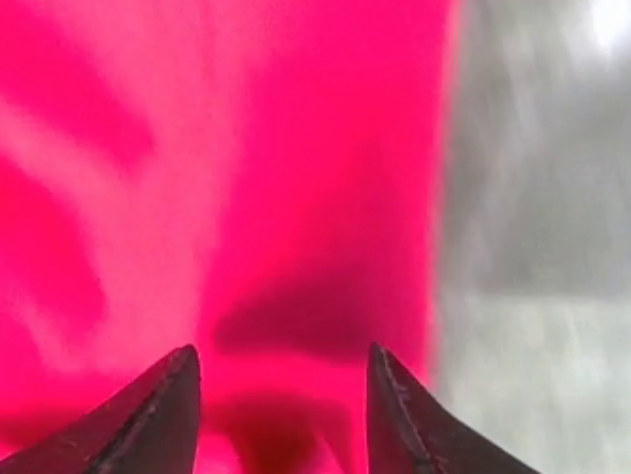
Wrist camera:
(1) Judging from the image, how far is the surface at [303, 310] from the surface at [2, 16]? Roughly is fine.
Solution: 9 centimeters.
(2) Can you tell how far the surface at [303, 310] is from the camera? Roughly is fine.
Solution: 17 centimeters.
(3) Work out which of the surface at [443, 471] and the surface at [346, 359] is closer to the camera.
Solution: The surface at [443, 471].
